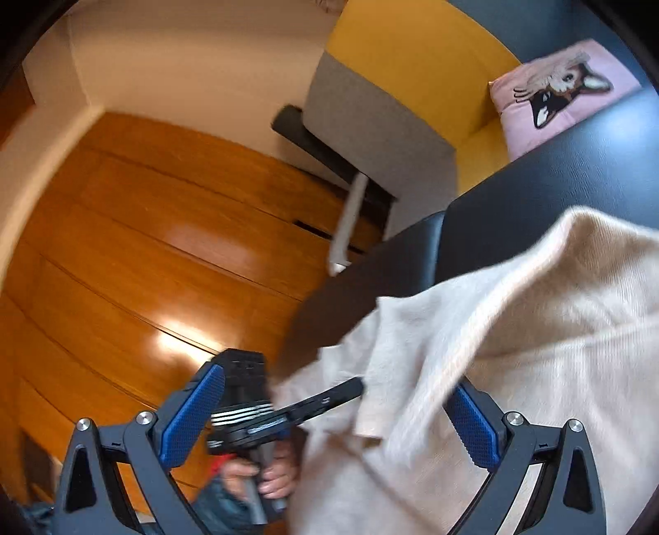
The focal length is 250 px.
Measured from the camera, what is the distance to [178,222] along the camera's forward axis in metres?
1.06

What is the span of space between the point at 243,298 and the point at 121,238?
72.5 centimetres

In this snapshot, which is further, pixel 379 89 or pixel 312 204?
pixel 312 204

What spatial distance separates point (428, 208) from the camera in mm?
678

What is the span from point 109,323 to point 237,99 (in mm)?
1238

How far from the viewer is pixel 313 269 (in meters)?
1.24

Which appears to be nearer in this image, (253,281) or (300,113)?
(300,113)

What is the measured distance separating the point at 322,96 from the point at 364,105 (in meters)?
0.15

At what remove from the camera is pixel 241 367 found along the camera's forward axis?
0.29 metres

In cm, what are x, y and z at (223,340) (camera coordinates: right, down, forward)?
(-46.3, 23.6, 107.1)

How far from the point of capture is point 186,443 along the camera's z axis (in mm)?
68

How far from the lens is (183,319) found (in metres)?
1.02

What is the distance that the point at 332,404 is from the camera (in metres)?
0.22

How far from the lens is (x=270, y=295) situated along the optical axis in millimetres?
1165

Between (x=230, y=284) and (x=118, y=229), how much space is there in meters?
0.69

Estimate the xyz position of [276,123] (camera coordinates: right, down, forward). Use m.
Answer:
(-0.210, -0.707, 0.907)

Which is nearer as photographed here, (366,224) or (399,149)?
(399,149)

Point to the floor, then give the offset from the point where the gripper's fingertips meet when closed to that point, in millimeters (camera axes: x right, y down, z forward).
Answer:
(136, 255), offset (-915, -196, 842)
